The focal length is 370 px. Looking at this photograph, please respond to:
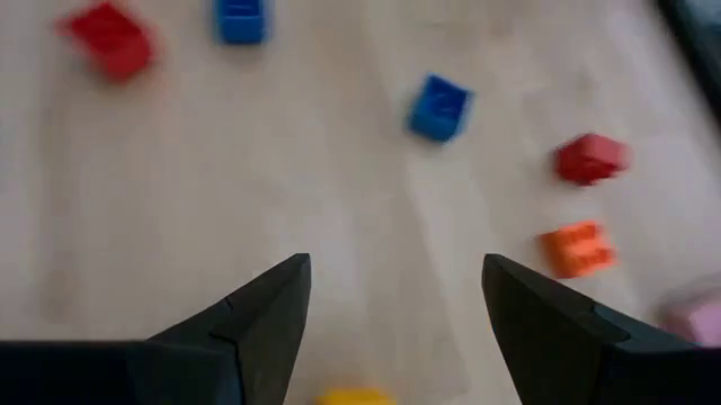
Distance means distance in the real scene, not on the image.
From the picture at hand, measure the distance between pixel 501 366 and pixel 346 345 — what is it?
0.303 ft

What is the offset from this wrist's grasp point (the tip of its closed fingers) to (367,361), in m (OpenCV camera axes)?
(-0.007, 0.065, 0.083)

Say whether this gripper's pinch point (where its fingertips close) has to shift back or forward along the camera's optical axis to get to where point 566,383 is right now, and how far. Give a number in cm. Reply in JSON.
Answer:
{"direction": "back", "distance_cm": 4.0}

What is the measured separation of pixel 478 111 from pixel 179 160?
19.8 cm

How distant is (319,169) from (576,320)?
171 mm

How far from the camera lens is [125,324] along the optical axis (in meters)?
0.171

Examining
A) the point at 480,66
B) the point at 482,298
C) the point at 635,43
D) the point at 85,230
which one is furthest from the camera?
the point at 635,43

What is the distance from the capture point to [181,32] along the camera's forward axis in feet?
0.733

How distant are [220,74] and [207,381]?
8.28 inches

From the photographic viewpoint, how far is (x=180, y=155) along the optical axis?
7.91 inches

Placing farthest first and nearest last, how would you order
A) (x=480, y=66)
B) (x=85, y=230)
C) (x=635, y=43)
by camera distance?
1. (x=635, y=43)
2. (x=480, y=66)
3. (x=85, y=230)

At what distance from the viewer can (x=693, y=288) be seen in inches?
10.20

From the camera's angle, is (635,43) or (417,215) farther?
(635,43)

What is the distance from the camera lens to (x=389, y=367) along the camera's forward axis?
194 millimetres

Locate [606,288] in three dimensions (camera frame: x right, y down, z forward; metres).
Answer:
(0.164, 0.057, 0.242)

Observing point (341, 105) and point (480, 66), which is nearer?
point (341, 105)

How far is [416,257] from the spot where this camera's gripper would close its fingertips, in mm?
110

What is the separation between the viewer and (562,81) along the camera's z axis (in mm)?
291

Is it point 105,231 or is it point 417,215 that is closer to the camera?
point 105,231

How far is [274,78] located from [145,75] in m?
0.073

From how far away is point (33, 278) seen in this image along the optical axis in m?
0.168

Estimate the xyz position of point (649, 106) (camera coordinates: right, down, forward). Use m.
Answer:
(0.244, -0.083, 0.307)

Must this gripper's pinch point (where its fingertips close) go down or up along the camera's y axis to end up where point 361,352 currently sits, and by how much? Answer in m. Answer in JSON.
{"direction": "down", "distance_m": 0.060}

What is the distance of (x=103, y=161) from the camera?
19.0 cm

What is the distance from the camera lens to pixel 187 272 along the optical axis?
184 mm

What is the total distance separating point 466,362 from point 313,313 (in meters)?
0.091

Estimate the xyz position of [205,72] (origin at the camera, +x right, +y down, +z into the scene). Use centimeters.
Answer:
(-9.4, -7.9, 21.9)
